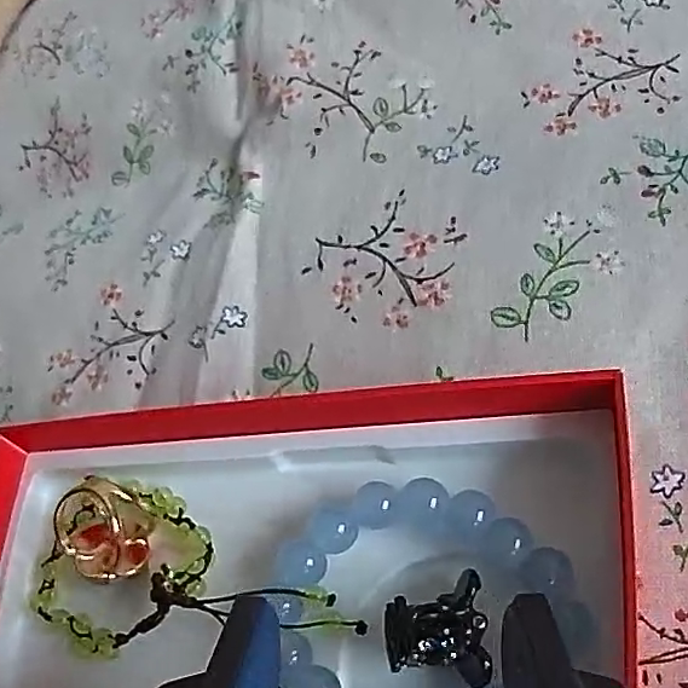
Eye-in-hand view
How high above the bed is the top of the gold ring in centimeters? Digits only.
3.8

